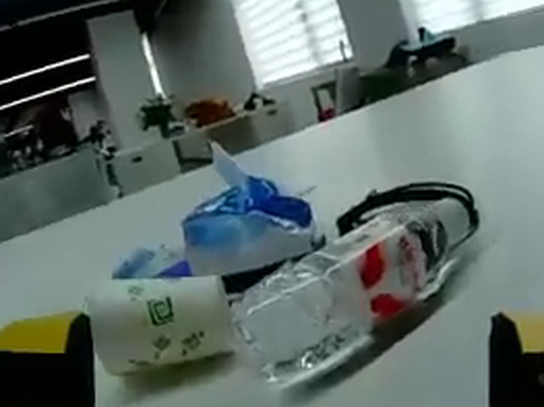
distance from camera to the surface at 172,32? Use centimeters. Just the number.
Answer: 544.5
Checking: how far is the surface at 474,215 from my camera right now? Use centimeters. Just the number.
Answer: 35.5
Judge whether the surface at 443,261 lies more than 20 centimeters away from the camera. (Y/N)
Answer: Y.
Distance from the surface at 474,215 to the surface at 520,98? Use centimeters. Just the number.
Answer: 52.5
